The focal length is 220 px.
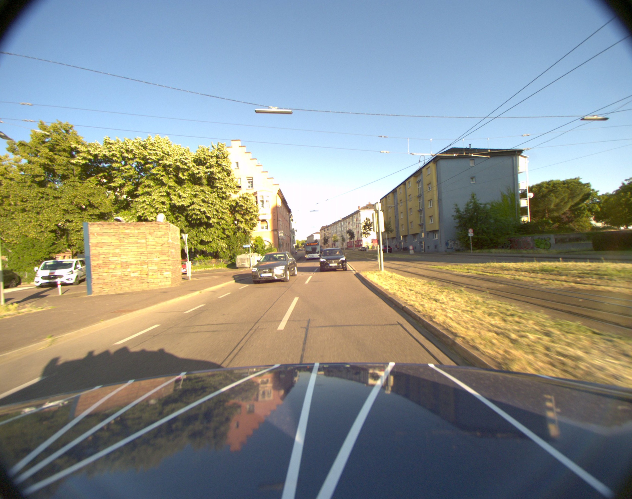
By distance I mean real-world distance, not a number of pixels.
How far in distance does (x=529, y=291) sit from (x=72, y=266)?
27.3 m

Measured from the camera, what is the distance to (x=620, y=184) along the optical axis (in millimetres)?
44581

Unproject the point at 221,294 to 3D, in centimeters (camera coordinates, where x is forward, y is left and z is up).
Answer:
(939, 405, -182)

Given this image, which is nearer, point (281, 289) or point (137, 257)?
point (281, 289)

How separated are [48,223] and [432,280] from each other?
3119cm

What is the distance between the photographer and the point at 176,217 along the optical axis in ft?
77.8

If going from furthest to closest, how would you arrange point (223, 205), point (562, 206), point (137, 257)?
point (562, 206)
point (223, 205)
point (137, 257)

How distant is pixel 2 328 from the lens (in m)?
5.66

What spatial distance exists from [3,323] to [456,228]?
42799mm

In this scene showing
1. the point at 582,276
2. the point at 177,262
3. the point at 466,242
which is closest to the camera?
the point at 582,276

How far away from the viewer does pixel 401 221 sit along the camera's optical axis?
50911 mm

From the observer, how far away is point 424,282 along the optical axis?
9.44m

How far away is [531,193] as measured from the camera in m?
35.6

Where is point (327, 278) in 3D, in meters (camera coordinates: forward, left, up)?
(12.23, -0.57, -1.45)

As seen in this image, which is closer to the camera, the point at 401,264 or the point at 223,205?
the point at 401,264

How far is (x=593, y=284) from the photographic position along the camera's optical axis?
740cm

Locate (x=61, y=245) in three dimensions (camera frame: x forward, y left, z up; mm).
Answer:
(20740, 23865, 600)

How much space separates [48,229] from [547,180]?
215 feet

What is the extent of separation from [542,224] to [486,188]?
30.8 feet

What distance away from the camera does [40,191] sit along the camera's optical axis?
20052 millimetres

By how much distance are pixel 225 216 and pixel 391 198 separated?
43765 mm

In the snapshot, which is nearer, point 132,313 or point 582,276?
point 132,313

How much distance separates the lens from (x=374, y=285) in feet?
28.2
